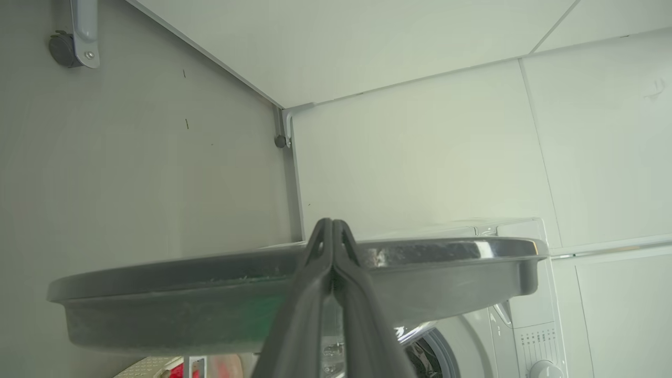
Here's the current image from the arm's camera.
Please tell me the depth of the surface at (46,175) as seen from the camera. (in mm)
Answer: 425
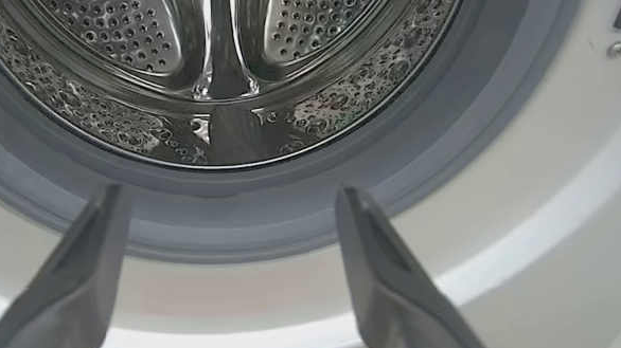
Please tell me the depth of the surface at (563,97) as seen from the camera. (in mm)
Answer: 282
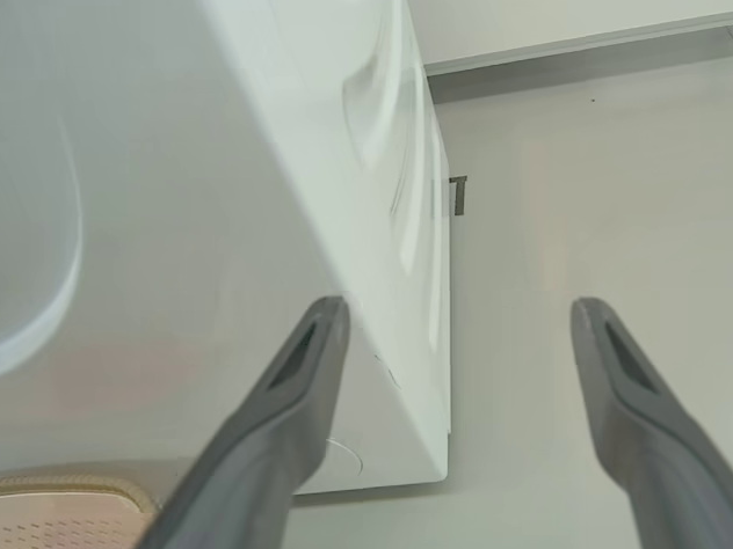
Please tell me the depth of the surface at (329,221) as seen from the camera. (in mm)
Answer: 285
